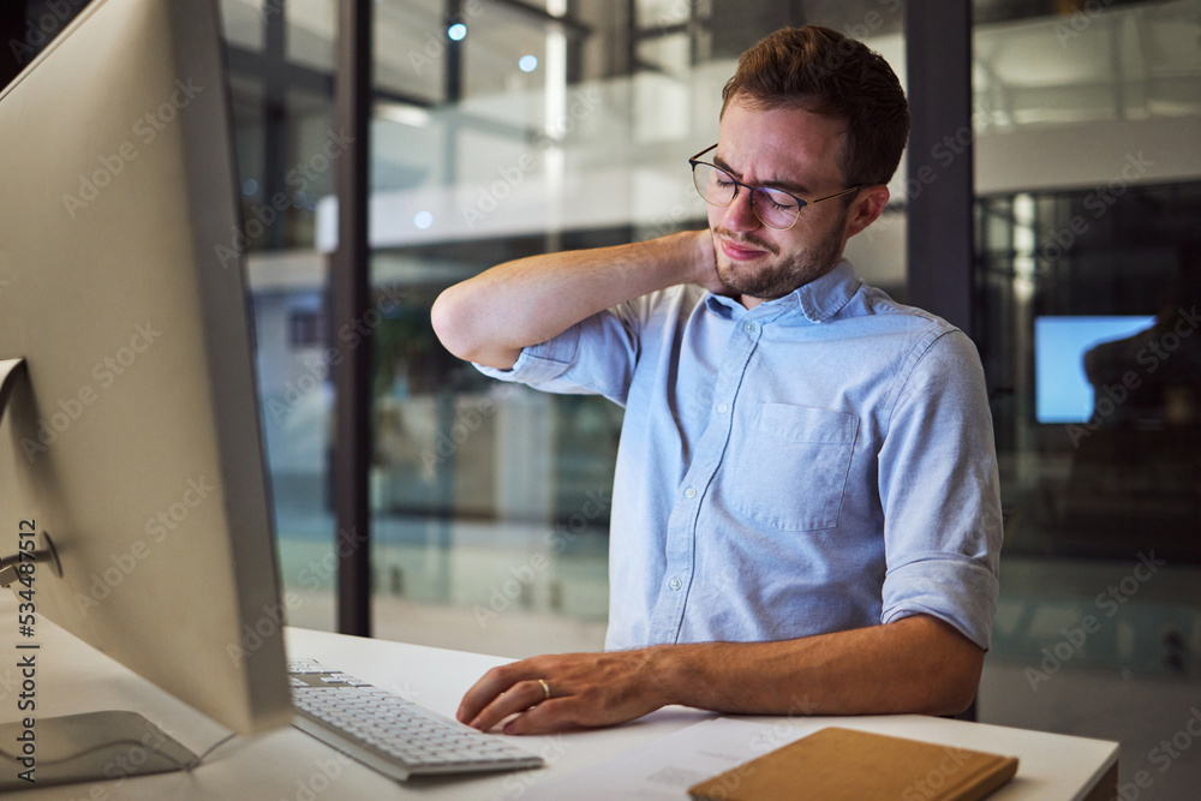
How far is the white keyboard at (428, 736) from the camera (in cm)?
90.0
